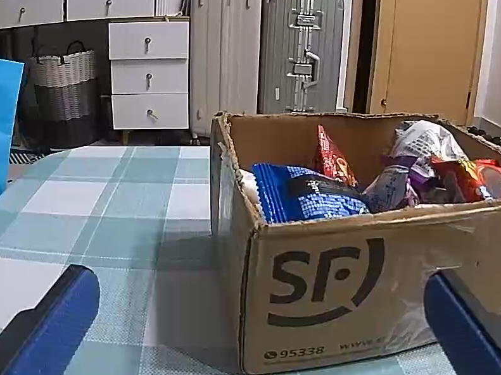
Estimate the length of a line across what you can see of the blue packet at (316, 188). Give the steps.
True size ≈ 5.1 cm
Endpoints: (258, 194), (349, 185)
Apparent size = √((349 − 258)² + (194 − 185)²) = 91 px
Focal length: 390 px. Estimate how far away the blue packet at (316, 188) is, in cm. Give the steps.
Depth = focal length × true size ÷ apparent size = 390 × 5.1 ÷ 91 = 21.9 cm
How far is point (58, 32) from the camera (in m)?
1.93
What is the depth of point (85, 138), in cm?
176.3
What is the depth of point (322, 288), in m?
0.18
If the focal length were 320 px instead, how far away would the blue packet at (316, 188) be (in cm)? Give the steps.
Depth = focal length × true size ÷ apparent size = 320 × 5.1 ÷ 91 = 17.9 cm
